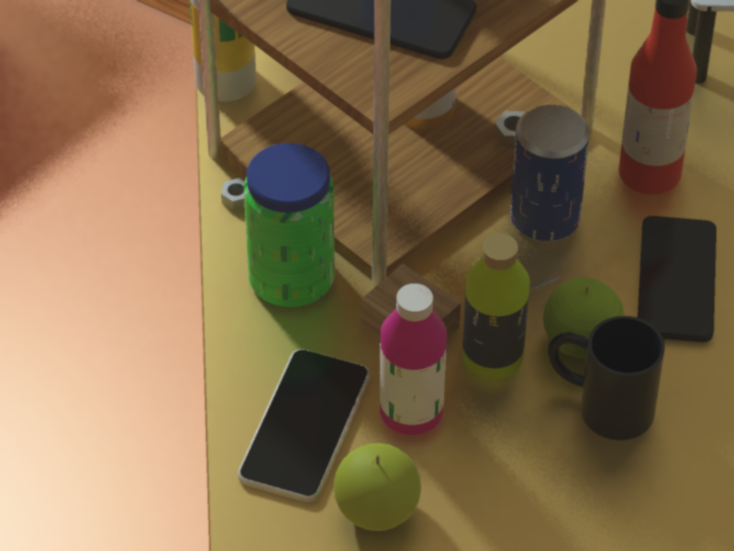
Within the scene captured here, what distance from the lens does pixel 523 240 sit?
2.338 metres

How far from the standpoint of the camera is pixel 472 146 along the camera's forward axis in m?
2.393

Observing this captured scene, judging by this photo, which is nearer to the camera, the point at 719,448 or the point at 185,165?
the point at 719,448

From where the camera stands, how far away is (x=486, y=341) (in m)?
2.194

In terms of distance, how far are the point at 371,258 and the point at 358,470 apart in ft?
0.910

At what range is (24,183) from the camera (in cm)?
321.7

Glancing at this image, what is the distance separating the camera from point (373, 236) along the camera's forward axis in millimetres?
2248

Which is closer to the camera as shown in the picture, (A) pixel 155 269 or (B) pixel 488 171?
(B) pixel 488 171

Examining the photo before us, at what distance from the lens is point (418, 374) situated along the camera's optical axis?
2.128m

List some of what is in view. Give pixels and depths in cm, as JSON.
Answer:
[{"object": "mug", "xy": [616, 375], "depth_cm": 212.3}, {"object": "phone", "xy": [304, 425], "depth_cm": 218.9}]

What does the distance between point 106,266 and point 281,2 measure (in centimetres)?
94.6

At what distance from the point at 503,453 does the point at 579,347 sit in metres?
0.117

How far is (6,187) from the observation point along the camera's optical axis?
10.539ft

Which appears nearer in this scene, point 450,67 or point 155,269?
point 450,67

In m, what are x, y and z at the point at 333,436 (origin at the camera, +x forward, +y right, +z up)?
(2.181, -0.029, -0.139)

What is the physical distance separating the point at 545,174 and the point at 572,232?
0.095m

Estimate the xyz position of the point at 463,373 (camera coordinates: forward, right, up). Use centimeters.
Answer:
(223.7, 8.6, -8.7)

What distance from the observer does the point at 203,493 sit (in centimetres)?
290.7
